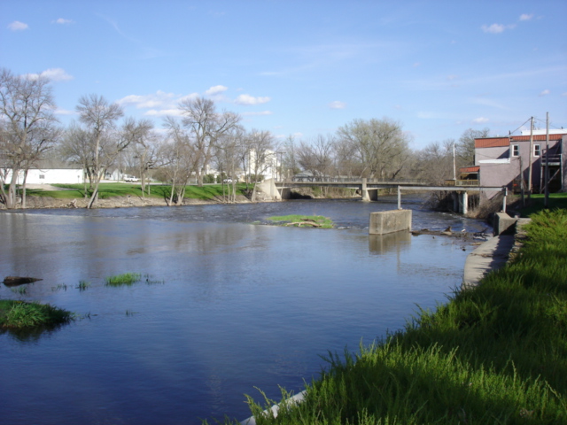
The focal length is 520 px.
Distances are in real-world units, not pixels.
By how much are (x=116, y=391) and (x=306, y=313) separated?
5487 mm

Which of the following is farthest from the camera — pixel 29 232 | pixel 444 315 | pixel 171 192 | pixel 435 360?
pixel 171 192

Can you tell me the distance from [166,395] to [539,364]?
5.11 meters

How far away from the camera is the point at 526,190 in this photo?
2237 inches

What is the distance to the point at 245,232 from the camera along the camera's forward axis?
34.9 meters

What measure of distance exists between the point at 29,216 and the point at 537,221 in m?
43.8

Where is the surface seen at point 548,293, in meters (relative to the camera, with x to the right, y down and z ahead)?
(4.05, 1.24, 8.01)

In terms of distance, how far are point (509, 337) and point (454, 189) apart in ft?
140

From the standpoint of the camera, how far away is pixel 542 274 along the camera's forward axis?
363 inches

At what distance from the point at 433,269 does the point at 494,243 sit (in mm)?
3710

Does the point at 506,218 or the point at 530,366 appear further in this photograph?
the point at 506,218

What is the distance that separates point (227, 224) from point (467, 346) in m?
37.1

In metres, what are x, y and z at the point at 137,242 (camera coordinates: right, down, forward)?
(-7.96, 1.62, 28.62)

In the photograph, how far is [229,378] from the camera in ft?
27.4

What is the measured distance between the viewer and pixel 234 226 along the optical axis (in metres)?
40.3

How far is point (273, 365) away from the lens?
29.2ft

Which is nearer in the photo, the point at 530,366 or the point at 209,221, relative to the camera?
the point at 530,366

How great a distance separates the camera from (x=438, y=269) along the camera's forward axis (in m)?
19.4

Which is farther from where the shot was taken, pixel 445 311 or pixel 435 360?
pixel 445 311

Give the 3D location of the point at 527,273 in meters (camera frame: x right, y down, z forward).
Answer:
(4.46, 1.11, 9.58)

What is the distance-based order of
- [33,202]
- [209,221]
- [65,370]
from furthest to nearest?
[33,202] > [209,221] > [65,370]

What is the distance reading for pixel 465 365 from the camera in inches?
198

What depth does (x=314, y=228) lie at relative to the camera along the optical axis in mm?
37594
